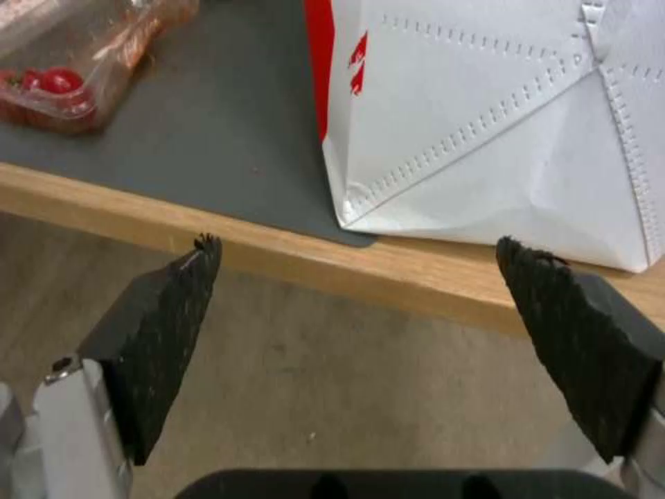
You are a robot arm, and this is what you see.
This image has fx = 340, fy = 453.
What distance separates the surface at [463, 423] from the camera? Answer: 97.8 cm
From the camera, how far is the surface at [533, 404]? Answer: 103.2 cm
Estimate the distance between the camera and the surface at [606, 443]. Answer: 7.8 cm
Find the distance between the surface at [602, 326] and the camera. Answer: 7.9 cm
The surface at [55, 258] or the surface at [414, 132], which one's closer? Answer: the surface at [414, 132]
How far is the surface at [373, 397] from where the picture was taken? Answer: 97.4 cm
